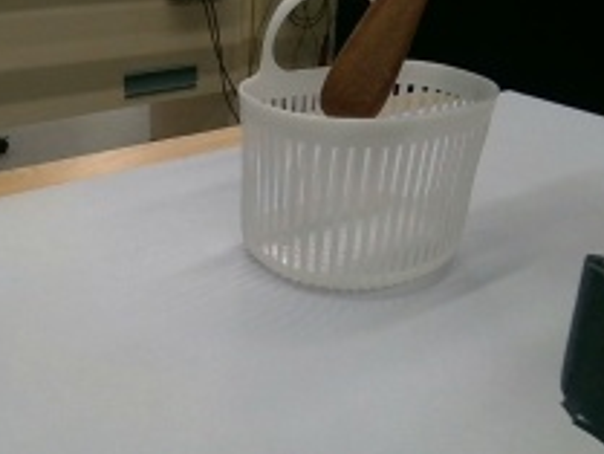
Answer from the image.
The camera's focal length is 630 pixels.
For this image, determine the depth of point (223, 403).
0.246 metres.
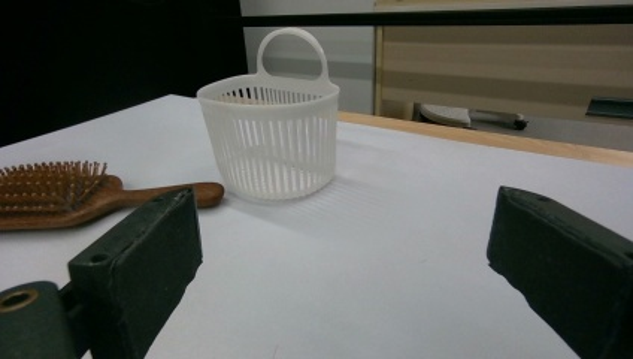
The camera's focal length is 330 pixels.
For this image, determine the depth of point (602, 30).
1.012 metres.
